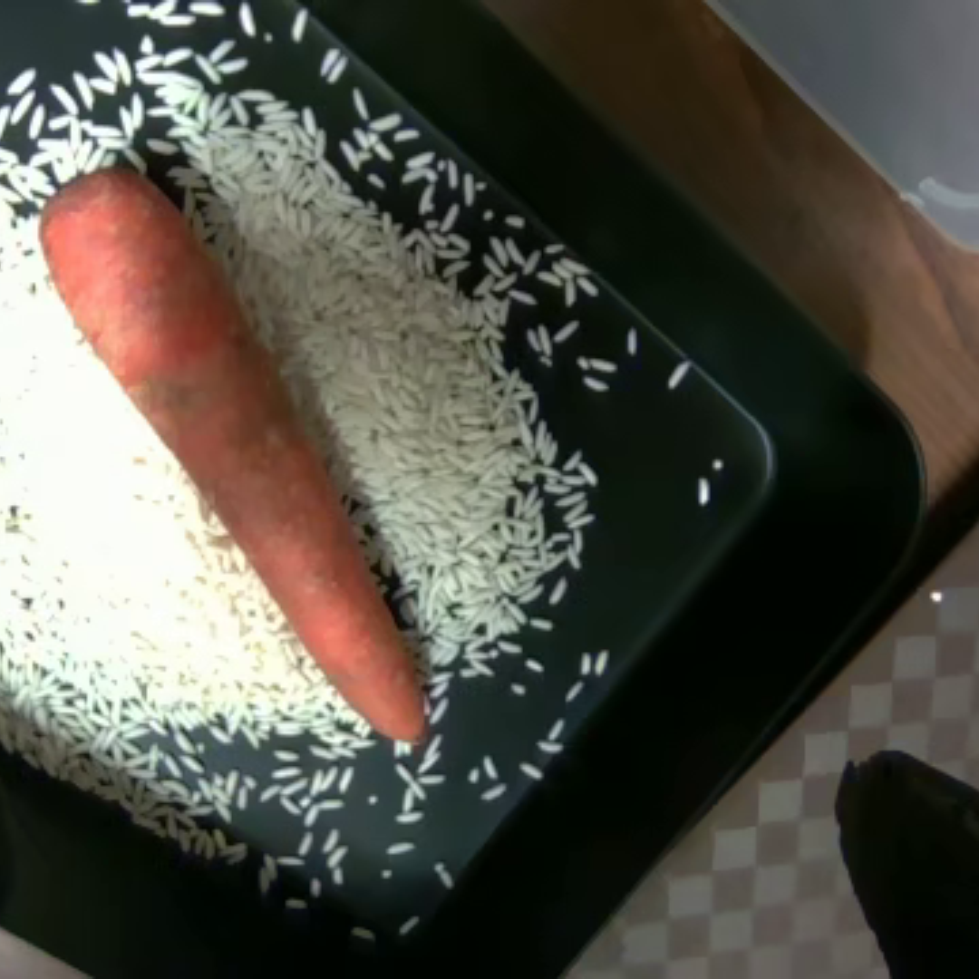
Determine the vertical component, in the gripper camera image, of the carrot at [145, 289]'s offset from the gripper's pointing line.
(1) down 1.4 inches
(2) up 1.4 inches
(2)
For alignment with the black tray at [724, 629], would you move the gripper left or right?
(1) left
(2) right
(2)
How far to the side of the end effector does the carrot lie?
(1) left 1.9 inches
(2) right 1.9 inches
(1)
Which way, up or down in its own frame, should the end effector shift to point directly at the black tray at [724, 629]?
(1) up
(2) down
(2)
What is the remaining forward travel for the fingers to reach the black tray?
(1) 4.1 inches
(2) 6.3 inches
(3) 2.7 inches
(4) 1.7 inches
(1)
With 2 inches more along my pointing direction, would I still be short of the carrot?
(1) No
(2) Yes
(2)
